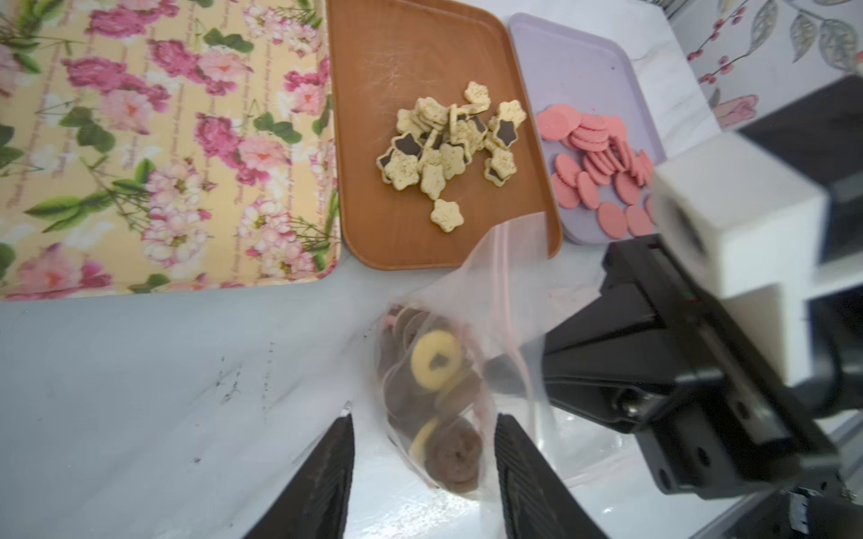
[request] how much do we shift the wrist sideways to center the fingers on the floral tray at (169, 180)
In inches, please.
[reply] left by 7in
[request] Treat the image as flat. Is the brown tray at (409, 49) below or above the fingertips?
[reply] above
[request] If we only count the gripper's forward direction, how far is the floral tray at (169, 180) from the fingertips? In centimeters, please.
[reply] about 15cm
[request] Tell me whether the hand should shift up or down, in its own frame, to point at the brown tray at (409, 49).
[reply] up
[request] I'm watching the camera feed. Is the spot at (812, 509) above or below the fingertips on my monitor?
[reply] below
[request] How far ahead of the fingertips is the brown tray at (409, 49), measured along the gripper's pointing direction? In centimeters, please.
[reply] about 33cm
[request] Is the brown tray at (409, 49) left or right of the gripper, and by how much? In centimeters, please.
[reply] left by 2cm
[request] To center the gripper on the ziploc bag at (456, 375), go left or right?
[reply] right
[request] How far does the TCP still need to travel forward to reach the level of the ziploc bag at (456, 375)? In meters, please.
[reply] about 0.04m
